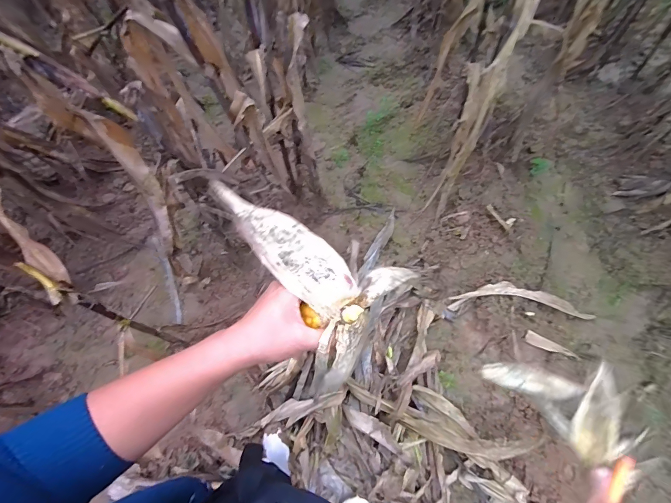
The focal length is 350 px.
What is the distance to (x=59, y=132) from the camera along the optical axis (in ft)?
5.517

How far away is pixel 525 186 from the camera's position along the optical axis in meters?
2.059

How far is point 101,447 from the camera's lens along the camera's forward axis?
11.12 inches

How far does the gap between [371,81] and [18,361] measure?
99.23 inches

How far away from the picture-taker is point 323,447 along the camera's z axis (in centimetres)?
122.3

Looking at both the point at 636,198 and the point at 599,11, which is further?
the point at 636,198

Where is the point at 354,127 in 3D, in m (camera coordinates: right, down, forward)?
(0.121, -0.772, 2.160)

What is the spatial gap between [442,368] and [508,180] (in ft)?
3.925

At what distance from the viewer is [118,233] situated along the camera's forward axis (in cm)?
172.3

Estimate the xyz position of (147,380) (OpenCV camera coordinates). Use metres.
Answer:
(-0.169, 0.116, 0.311)

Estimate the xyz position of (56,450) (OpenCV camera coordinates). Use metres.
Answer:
(-0.214, 0.153, 0.266)

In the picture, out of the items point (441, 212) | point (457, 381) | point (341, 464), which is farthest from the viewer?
point (441, 212)

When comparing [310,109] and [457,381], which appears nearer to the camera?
[457,381]

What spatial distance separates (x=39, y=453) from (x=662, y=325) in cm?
225.9

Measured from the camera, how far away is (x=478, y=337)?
4.896ft

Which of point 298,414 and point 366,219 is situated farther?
point 366,219

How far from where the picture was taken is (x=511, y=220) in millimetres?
1718

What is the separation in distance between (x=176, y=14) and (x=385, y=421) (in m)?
1.362

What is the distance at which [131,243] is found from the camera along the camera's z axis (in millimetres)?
1701

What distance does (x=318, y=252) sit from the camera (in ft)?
1.139

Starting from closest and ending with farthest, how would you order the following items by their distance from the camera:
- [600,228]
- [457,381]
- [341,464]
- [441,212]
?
[341,464] → [457,381] → [441,212] → [600,228]

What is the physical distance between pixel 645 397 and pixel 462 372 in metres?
0.866

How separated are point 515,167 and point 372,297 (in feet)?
6.851
